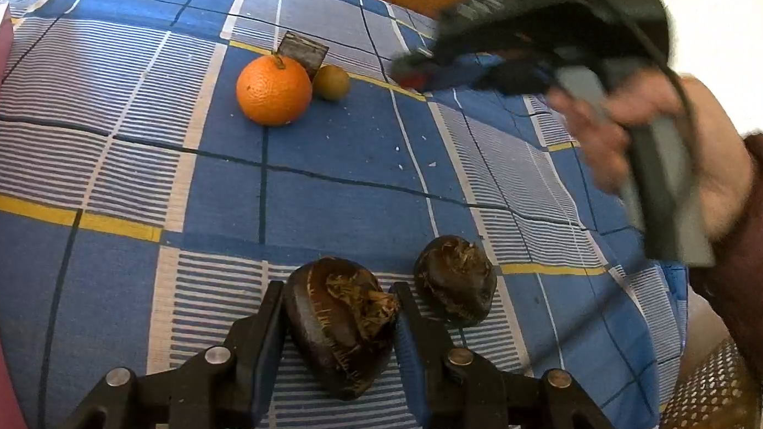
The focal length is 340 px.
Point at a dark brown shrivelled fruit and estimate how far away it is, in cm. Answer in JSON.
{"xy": [339, 334], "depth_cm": 9.5}
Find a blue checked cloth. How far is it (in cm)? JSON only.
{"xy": [339, 200], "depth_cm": 16.7}
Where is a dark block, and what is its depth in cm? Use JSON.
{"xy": [304, 51], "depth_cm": 18.2}
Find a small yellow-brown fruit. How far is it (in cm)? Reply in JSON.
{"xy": [332, 83], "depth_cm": 20.3}
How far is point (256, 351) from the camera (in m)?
0.08
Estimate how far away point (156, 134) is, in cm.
14.3
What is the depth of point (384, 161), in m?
0.20
